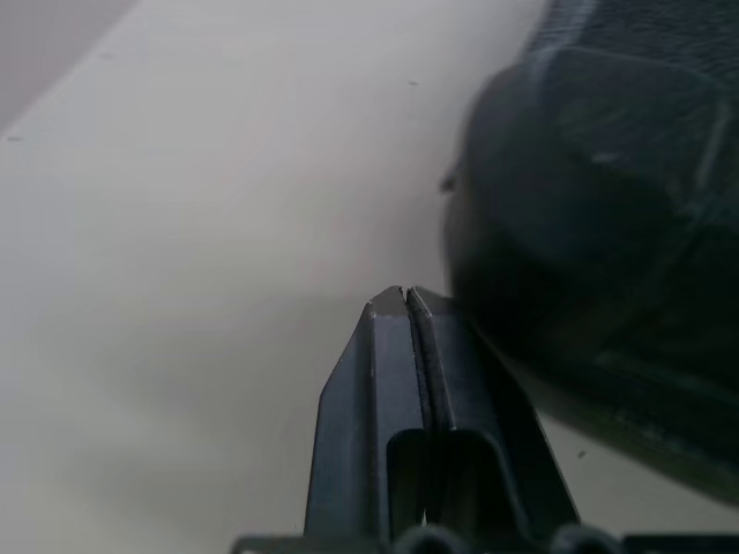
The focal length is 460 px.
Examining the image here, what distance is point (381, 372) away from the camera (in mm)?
64

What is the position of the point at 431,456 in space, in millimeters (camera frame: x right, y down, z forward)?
(8, 24, 61)

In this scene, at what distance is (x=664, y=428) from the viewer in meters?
0.064

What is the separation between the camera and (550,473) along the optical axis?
5.7 centimetres

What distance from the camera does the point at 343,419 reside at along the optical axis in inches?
2.41

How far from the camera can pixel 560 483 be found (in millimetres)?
57

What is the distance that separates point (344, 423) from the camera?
0.199 ft

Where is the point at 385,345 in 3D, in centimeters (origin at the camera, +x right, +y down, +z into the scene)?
(0.2, 1.0, 6.9)

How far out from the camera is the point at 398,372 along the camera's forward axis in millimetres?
65

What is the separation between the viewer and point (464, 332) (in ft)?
0.238

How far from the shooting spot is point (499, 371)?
0.068 metres

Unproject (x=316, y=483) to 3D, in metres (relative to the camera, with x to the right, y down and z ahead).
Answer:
(-0.006, 0.025, 0.056)
